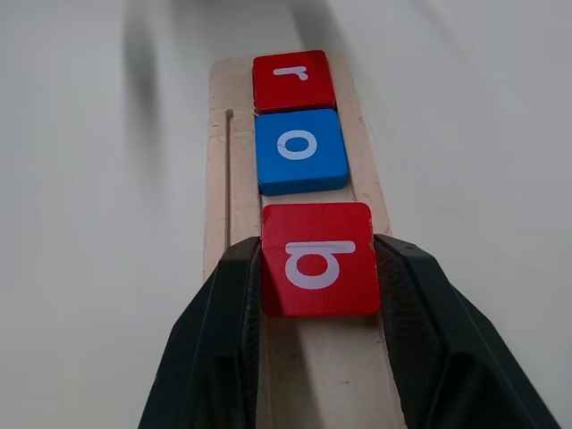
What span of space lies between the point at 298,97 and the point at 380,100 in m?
0.038

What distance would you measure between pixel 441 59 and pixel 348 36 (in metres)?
0.046

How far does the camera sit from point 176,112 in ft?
0.514

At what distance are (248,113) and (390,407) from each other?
115 mm

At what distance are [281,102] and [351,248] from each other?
0.233 ft

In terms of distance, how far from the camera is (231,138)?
14.2 centimetres

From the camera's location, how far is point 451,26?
173 millimetres

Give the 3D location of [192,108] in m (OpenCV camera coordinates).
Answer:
(-0.040, -0.047, 0.157)

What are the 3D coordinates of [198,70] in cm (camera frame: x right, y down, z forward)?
(-3.9, -6.9, 16.8)

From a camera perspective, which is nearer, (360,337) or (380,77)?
(360,337)

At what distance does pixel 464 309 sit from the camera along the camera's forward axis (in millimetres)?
65

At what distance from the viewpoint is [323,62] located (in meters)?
0.149

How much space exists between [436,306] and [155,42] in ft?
0.600

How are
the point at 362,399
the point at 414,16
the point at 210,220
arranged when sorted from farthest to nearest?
the point at 414,16 > the point at 210,220 > the point at 362,399

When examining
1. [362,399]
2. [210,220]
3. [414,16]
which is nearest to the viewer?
[362,399]

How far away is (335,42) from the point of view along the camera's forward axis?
17.2 cm

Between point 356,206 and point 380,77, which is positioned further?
point 380,77

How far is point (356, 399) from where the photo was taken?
0.095m

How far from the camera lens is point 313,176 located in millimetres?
124

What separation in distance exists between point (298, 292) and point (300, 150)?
5.6cm

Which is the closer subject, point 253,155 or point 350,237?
point 350,237

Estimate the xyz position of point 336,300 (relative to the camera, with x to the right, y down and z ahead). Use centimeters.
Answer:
(1.4, 2.3, 9.1)

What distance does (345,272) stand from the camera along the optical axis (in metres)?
0.094
